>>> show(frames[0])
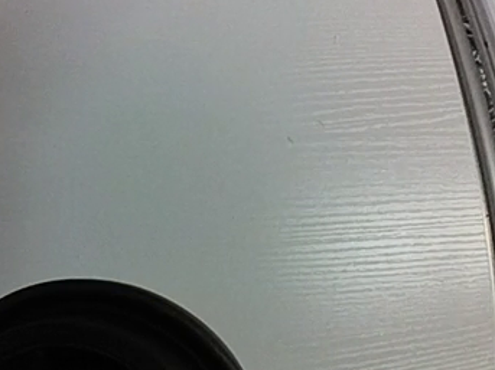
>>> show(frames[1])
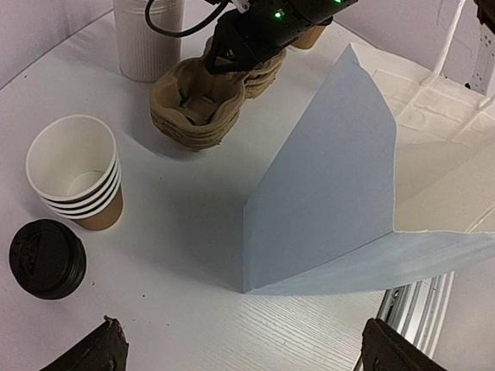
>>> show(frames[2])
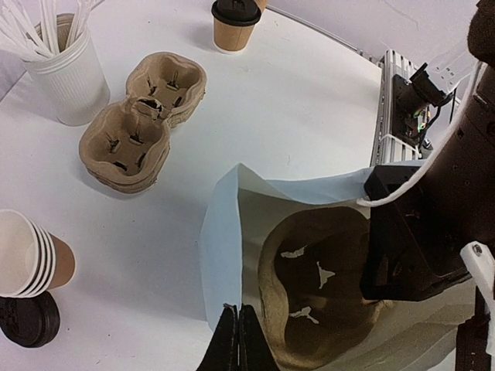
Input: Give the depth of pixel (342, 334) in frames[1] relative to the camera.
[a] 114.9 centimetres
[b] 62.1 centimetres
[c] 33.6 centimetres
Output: [c]
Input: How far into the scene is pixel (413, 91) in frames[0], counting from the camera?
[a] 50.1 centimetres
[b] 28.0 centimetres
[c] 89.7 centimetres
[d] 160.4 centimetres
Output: [b]
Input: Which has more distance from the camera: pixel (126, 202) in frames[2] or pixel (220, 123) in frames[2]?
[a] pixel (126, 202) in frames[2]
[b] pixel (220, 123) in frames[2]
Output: [b]
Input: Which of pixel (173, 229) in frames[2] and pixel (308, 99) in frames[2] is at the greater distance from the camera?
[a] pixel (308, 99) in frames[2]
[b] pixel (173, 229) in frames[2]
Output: [a]
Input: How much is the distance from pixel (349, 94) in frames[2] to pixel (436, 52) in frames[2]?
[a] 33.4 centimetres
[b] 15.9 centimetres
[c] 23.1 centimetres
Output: [a]
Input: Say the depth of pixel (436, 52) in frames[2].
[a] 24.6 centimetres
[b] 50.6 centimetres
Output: [b]
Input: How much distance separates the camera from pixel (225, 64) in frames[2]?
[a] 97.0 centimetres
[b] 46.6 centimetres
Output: [b]
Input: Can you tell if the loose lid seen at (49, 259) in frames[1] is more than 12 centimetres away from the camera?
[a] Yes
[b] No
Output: [a]
